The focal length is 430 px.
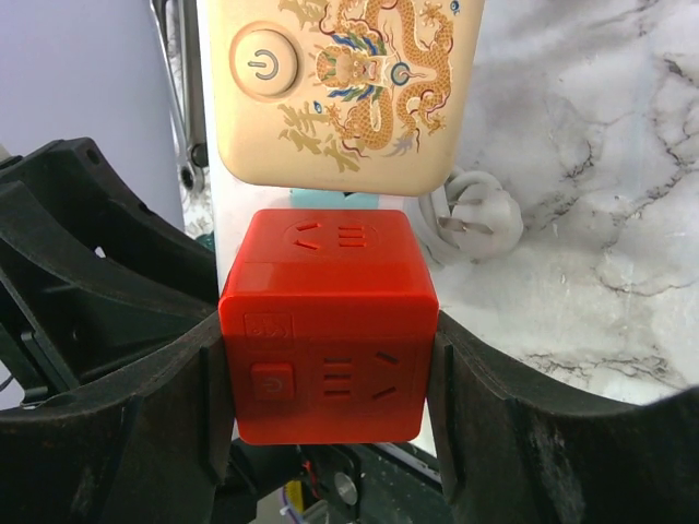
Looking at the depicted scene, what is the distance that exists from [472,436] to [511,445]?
24mm

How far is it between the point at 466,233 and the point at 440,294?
0.207 feet

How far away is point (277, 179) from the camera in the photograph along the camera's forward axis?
0.120 metres

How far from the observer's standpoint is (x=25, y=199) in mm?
151

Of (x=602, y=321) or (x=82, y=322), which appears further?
(x=602, y=321)

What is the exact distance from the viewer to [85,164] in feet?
0.616

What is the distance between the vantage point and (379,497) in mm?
368

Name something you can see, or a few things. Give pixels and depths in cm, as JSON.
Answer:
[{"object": "beige dragon-print plug", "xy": [344, 93], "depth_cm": 10.7}]

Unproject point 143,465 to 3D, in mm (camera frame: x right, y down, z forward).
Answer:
(-37, 36, 76)

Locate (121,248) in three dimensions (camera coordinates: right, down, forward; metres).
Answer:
(-0.112, -0.008, 0.206)

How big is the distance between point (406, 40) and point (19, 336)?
0.175m

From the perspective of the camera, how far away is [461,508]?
0.331 ft

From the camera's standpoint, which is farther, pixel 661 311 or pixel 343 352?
pixel 661 311

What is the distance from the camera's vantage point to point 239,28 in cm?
10.2

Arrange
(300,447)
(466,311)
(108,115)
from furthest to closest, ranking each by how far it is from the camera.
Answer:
1. (108,115)
2. (300,447)
3. (466,311)

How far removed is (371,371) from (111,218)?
5.89 inches

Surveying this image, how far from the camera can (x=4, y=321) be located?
0.522ft

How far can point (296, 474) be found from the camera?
1.405 feet
